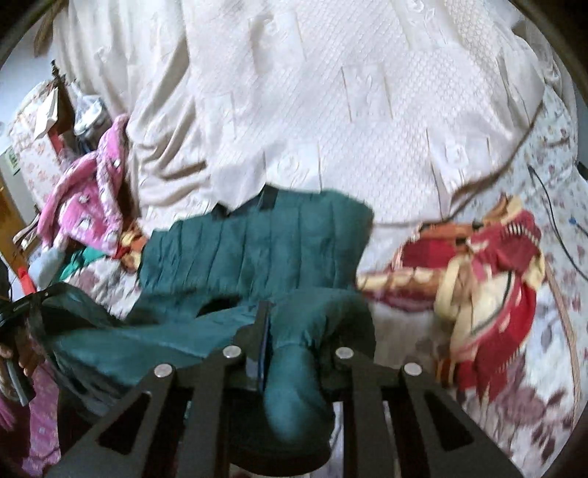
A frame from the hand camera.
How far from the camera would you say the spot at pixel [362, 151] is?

approximately 36 centimeters

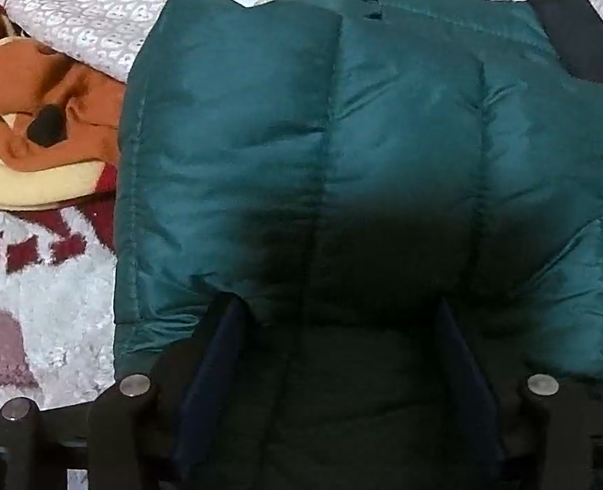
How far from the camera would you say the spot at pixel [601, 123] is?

approximately 11 centimeters

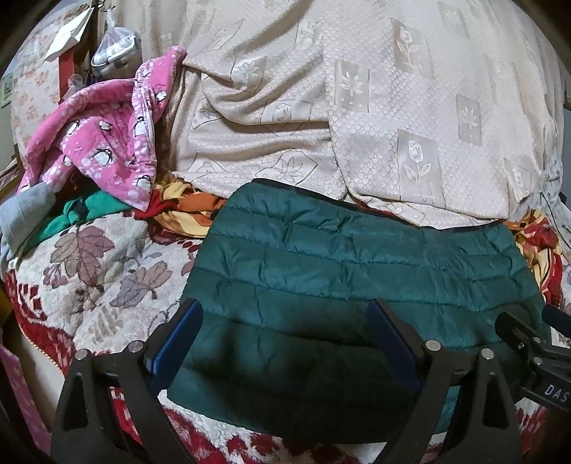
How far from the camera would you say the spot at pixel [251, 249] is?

approximately 20 centimeters

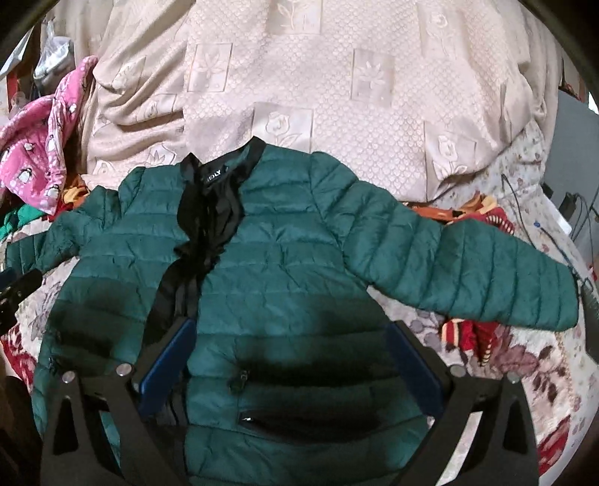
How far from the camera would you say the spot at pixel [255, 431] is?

approximately 14 centimeters

